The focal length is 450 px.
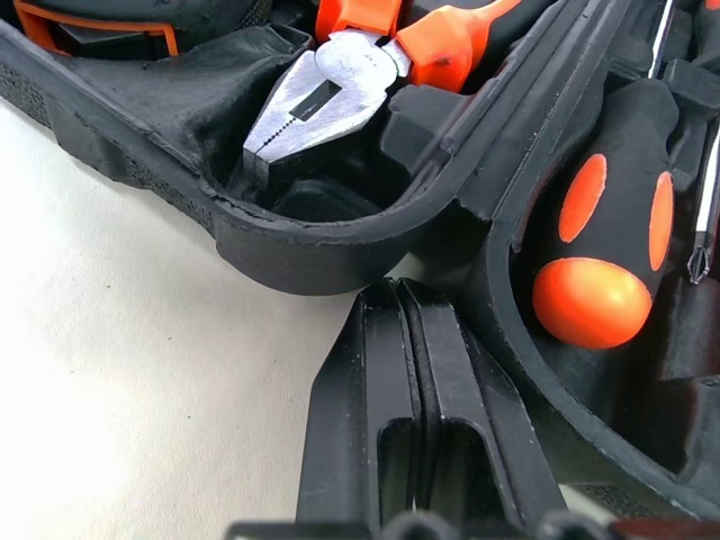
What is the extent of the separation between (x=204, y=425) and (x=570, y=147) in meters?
0.098

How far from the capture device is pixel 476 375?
65 millimetres

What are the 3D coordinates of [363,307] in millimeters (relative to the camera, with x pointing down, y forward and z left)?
(6, 75, -1)

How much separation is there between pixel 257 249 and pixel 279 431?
0.043 meters

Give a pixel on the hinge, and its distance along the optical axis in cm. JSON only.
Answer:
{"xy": [397, 294], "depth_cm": 8.2}

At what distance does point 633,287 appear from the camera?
8.4 centimetres

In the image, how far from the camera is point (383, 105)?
0.308ft

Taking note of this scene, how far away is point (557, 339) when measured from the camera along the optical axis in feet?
0.293

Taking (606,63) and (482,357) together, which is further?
(606,63)

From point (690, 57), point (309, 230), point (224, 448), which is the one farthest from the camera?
point (690, 57)

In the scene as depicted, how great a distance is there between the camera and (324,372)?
0.066 metres

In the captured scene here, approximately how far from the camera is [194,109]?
0.078 m

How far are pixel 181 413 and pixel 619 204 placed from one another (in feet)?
0.332

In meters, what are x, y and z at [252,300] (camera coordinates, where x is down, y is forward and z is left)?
(0.006, 0.103, 0.024)

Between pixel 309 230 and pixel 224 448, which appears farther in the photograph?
pixel 224 448

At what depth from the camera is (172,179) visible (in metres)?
0.068

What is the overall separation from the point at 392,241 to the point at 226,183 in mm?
34

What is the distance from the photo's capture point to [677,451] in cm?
6.7
